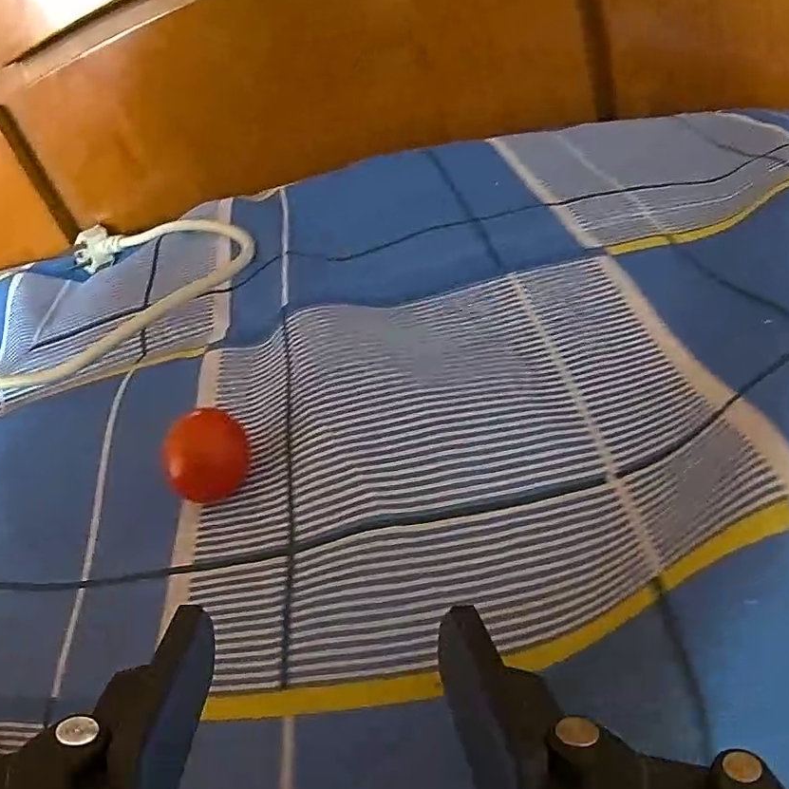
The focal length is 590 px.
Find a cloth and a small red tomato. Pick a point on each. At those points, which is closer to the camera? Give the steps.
Cloth: at (735, 405), depth ≈ 13.9 cm
Small red tomato: at (202, 444), depth ≈ 18.0 cm
Depths: 13.9 < 18.0
Closer: cloth
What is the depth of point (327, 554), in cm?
16.2
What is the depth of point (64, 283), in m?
0.365
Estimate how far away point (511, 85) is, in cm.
30.9
